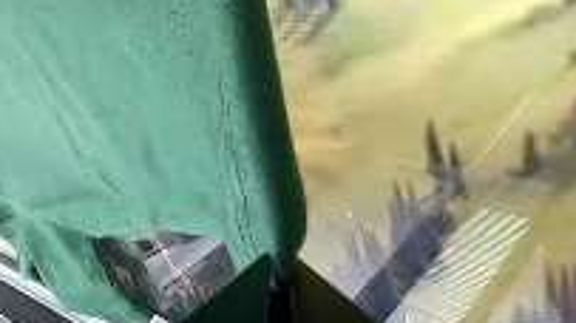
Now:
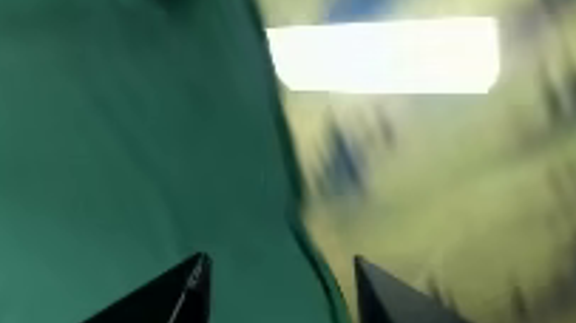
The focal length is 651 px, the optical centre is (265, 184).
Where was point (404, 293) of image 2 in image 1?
on the gripper
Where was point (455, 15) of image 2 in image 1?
out of view
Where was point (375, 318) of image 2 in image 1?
on the gripper
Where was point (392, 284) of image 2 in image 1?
on the gripper
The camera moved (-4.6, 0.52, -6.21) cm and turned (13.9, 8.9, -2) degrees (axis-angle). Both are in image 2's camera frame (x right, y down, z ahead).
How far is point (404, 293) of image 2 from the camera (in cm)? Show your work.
Match in image 1: it moves with the camera, so can't triangulate
Depth by eye ≈ 14.0 cm
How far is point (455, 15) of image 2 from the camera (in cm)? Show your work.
Match in image 1: out of view, so can't triangulate
Depth by eye ≈ 26.1 cm
